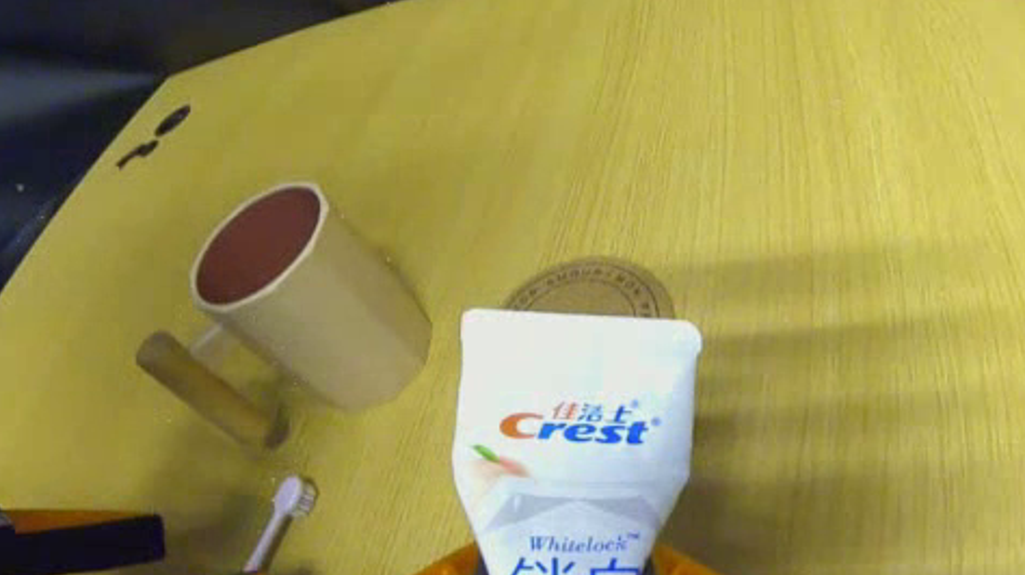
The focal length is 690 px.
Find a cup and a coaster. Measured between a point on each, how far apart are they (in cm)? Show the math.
Cup: at (299, 292), depth ≈ 25.6 cm
Coaster: at (595, 286), depth ≈ 32.2 cm
Difference in the image plane ≈ 11.9 cm
Depth difference = 32.2 - 25.6 = 6.6 cm
Straight-line distance = sqrt(difference in the image plane^2 + depth difference^2) = sqrt(11.9^2 + 6.6^2) = 13.6 cm
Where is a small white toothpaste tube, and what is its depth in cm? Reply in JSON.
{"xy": [578, 383], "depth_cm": 13.0}
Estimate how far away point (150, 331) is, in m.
0.457
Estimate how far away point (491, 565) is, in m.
0.115
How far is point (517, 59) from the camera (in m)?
0.496
